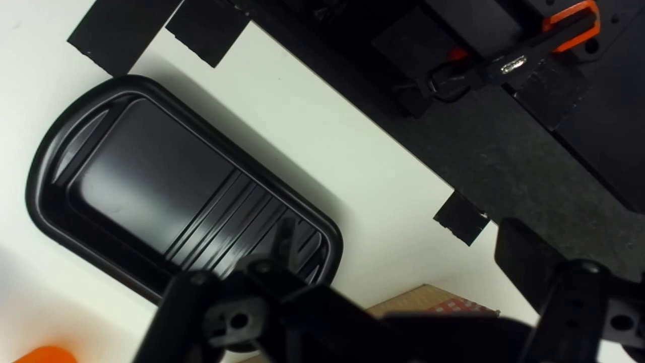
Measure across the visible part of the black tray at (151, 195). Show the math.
Physical size ≈ 15.0 cm
Opposite edges: (127, 285), (236, 146)
Size in the image = sqrt((236 - 127)^2 + (285 - 146)^2) = 177 px
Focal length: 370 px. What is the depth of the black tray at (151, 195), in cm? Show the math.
Distance = focal length * physical size / size in the image = 370 * 15.0 / 177 = 31.4 cm
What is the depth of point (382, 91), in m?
0.339
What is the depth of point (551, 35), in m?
0.264
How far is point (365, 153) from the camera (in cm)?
33.9
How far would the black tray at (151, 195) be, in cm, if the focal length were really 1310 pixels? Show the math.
Distance = focal length * physical size / size in the image = 1310 * 15.0 / 177 = 111.0 cm
